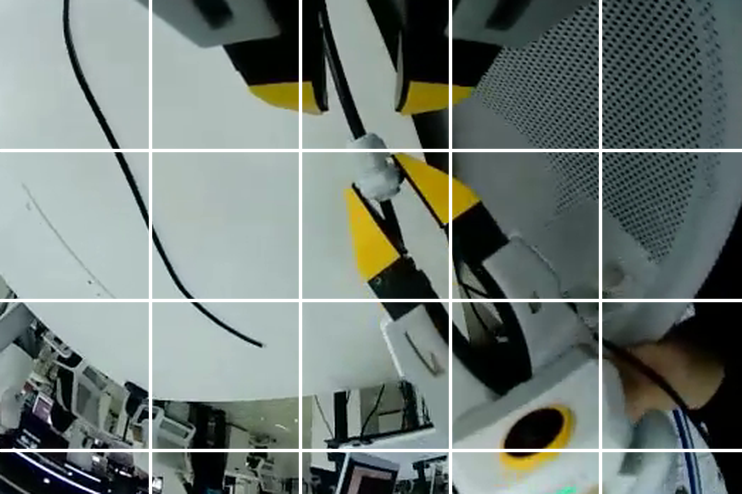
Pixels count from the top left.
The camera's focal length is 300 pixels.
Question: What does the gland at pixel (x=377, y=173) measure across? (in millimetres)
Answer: 21mm.

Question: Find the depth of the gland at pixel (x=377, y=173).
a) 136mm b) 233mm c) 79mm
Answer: a

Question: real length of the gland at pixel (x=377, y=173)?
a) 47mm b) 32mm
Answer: b

